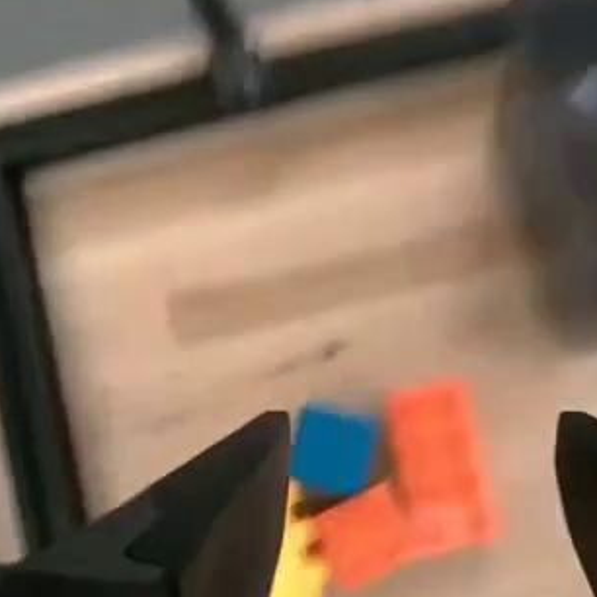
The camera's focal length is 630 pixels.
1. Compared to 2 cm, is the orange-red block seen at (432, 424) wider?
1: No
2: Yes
2: Yes
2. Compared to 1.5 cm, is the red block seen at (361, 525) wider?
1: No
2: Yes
2: Yes
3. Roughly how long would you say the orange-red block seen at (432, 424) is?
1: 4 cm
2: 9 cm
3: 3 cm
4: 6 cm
4: 6 cm
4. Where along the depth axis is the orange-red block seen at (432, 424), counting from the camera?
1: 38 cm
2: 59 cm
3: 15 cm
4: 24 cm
4: 24 cm
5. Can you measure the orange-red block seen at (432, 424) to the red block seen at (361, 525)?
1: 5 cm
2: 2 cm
1: 5 cm
